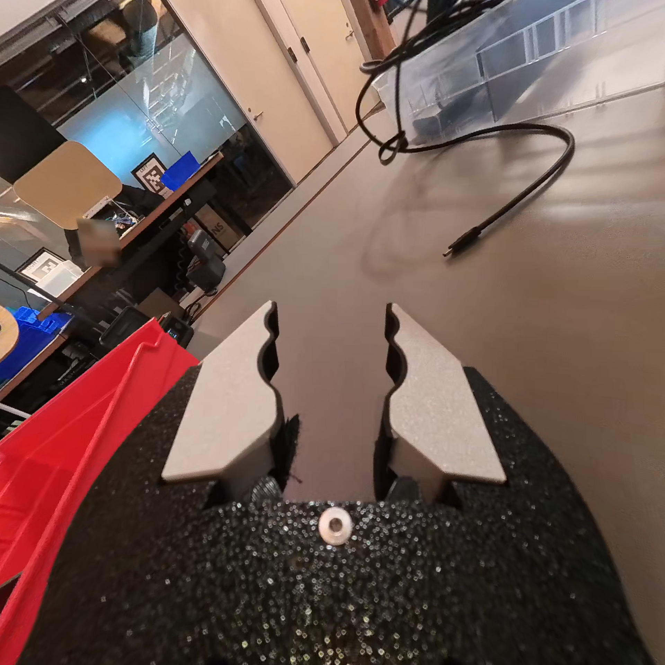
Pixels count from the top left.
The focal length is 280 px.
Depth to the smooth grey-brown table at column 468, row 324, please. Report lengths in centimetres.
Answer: about 18.3 centimetres
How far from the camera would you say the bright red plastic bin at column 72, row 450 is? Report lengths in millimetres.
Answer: about 271 millimetres
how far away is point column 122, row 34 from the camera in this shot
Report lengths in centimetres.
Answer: about 273.1 centimetres
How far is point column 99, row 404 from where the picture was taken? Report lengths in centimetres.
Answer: about 25.2 centimetres
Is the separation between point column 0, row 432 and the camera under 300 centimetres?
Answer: yes
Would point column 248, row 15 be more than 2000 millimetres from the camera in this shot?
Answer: yes
